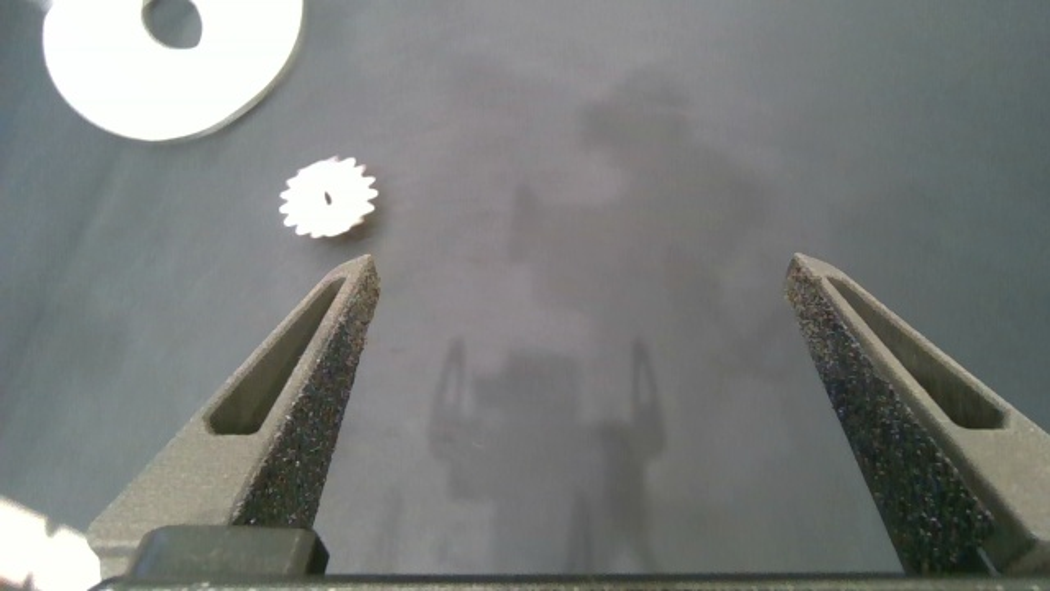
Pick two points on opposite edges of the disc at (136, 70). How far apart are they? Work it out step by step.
True size ≈ 14.3 cm
Edge pixels: (46, 70), (286, 70)
Size in the image = 286 − 46 = 240 px
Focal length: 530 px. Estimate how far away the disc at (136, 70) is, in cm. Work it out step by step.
Distance from the camera = focal length × true size ÷ size in the image = 530 × 14.3 ÷ 240 = 31.6 cm
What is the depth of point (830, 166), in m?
0.318
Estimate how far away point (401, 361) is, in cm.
30.6
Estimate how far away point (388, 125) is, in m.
0.319
